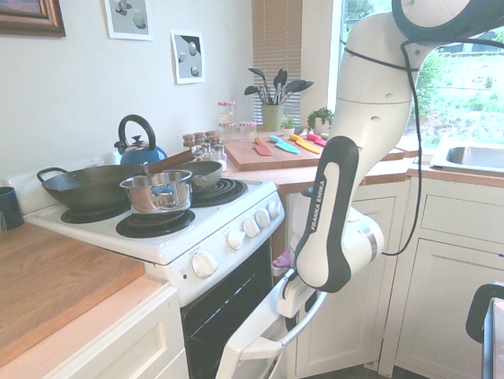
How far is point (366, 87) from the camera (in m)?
0.488
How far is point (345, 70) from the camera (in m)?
0.515
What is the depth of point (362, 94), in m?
0.495
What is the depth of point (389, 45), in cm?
46.1
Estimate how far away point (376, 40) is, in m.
0.465
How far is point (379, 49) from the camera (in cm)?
46.6
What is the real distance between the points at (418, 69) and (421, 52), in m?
0.024
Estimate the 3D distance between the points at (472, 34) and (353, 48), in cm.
13.9
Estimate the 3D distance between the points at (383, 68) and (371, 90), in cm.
3.0
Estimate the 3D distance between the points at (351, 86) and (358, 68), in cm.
2.5
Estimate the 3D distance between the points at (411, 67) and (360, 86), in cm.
6.7
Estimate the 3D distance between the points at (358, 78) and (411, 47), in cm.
7.3
